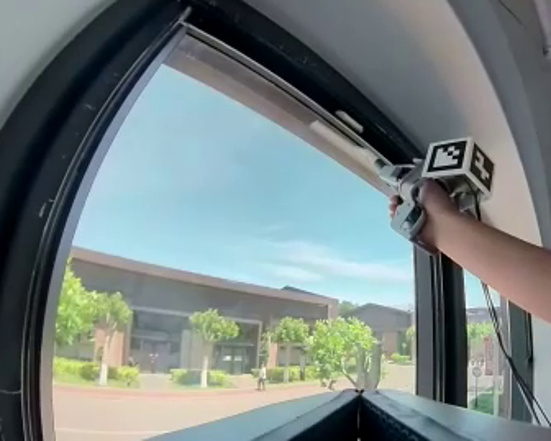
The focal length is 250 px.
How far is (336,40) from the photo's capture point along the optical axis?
1.713ft

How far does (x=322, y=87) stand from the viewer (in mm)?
491

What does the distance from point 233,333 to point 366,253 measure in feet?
1.211

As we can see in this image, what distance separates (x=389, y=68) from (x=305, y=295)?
57.6cm

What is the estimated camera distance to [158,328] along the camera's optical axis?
331 mm

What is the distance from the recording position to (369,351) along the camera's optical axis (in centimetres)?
49.4

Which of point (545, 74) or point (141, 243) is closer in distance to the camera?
point (141, 243)

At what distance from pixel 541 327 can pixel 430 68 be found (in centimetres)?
304.3

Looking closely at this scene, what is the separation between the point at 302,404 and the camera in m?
0.084

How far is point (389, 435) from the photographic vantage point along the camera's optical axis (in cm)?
6.2

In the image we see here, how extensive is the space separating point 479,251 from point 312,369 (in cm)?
36.6

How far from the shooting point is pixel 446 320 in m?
0.542

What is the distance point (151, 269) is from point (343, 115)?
18.26 inches

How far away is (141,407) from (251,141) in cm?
46.8

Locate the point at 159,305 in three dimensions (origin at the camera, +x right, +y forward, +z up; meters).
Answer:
(-0.167, 0.343, -0.112)

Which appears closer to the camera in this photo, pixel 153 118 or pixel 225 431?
pixel 225 431

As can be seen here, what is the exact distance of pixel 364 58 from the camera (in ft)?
1.771

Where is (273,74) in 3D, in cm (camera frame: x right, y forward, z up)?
(-1.7, 46.8, 27.8)

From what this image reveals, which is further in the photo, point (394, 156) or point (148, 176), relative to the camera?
point (394, 156)

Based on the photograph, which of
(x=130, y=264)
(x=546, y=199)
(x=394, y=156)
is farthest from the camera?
(x=546, y=199)

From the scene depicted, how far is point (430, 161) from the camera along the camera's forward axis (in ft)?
0.984

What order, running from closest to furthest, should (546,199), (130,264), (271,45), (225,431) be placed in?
(225,431) < (130,264) < (271,45) < (546,199)

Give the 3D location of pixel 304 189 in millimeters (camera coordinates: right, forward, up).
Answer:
(59, 533, 67)
